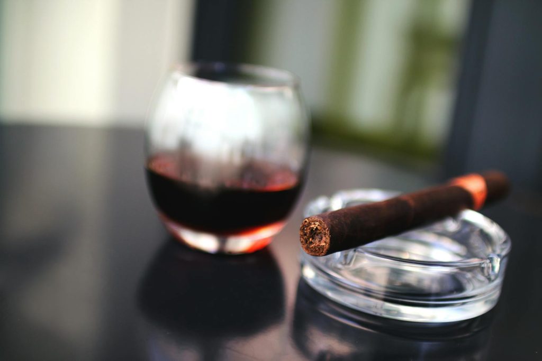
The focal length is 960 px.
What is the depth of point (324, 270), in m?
0.481
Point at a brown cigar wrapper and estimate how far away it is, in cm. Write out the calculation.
Location: (391, 216)
Opposite edges: (300, 241), (509, 184)
Span in pixels = sqrt((509 - 300)^2 + (241 - 184)^2) = 217 px
Physical span ≈ 10.7 cm
Depth = focal length * physical span / span in pixels = 960 * 10.7 / 217 = 47.3 cm
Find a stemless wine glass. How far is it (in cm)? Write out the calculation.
Location: (227, 155)
Opposite edges: (216, 252), (235, 65)
Span in pixels = sqrt((235 - 216)^2 + (252 - 65)^2) = 188 px
Physical span ≈ 10.1 cm
Depth = focal length * physical span / span in pixels = 960 * 10.1 / 188 = 51.6 cm
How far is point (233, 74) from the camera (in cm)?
57.5
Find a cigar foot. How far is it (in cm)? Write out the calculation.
Location: (315, 236)
Opposite edges: (310, 217), (319, 255)
Span in pixels = sqrt((319 - 310)^2 + (255 - 217)^2) = 39 px
Physical span ≈ 1.8 cm
Depth = focal length * physical span / span in pixels = 960 * 1.8 / 39 = 44.3 cm
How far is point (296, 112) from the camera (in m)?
0.532
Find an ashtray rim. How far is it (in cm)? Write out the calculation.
Location: (387, 194)
Opposite edges: (308, 202), (509, 251)
Span in pixels = sqrt((509 - 308)^2 + (251 - 202)^2) = 207 px
Physical span ≈ 11.8 cm
Depth = focal length * physical span / span in pixels = 960 * 11.8 / 207 = 54.7 cm
